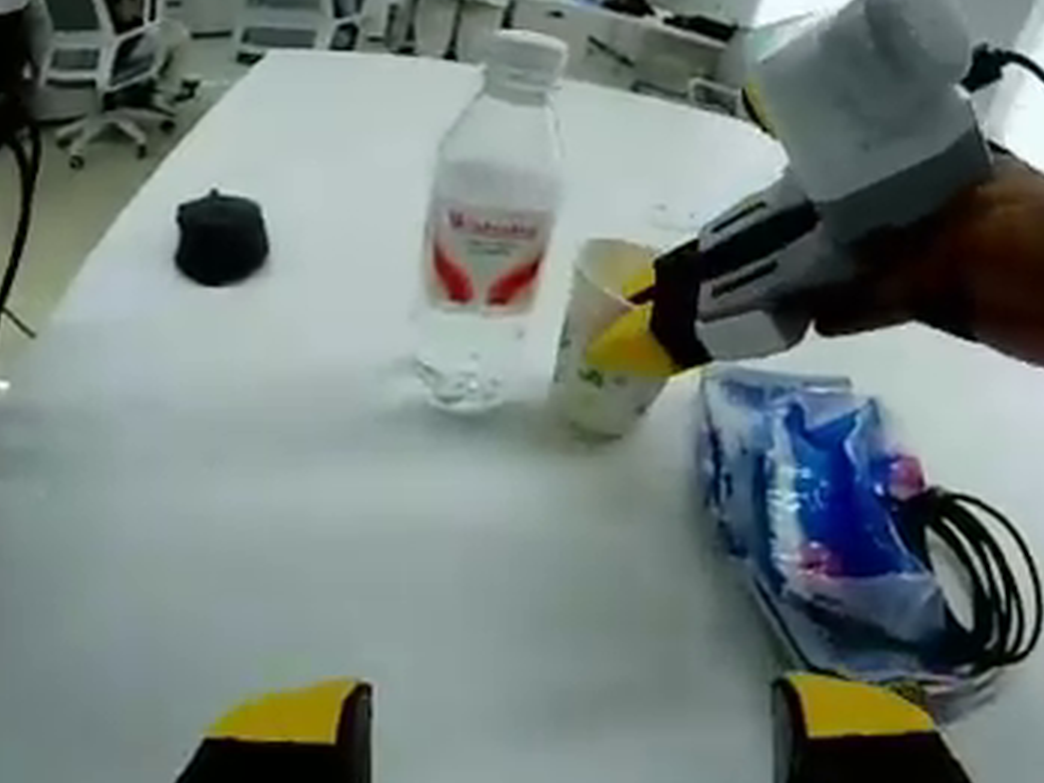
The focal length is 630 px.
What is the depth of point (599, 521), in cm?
28.0
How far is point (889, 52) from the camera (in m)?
0.14
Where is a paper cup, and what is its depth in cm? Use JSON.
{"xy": [599, 404], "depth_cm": 30.8}
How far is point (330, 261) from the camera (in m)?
0.39
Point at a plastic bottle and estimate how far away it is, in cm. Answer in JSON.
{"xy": [501, 156], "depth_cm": 23.0}
